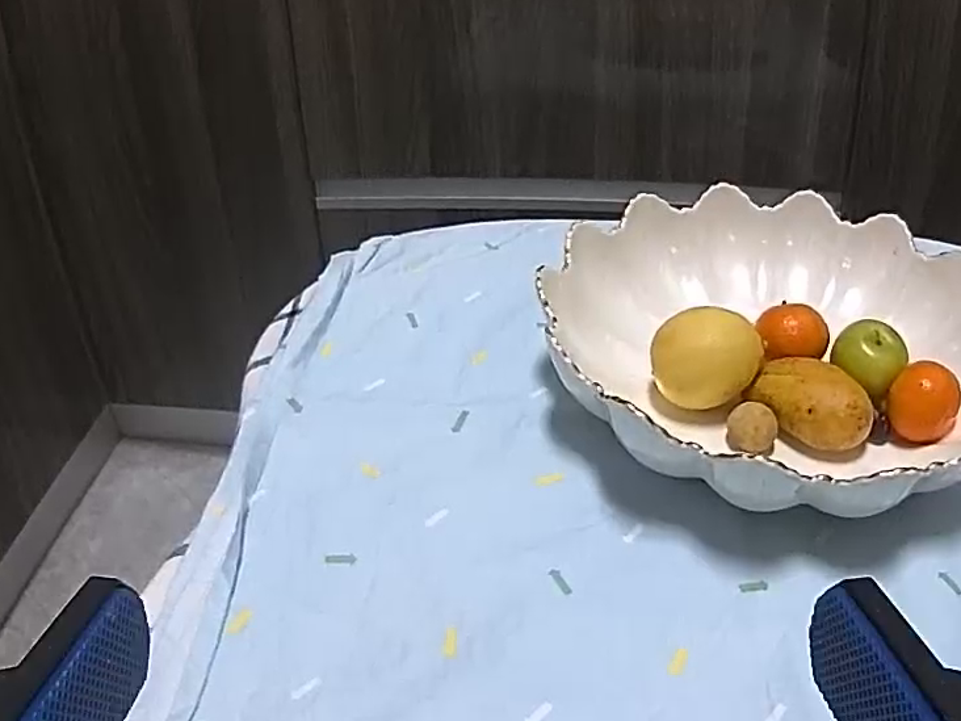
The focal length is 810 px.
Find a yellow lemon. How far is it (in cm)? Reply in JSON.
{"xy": [708, 359], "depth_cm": 41.3}
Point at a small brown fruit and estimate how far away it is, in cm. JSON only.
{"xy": [751, 430], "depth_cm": 40.2}
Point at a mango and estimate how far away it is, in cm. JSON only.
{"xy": [815, 402], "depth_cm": 39.3}
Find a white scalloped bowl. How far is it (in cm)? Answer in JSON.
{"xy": [777, 251], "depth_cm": 52.7}
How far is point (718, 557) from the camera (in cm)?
36.3
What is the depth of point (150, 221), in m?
0.929
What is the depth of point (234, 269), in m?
0.956
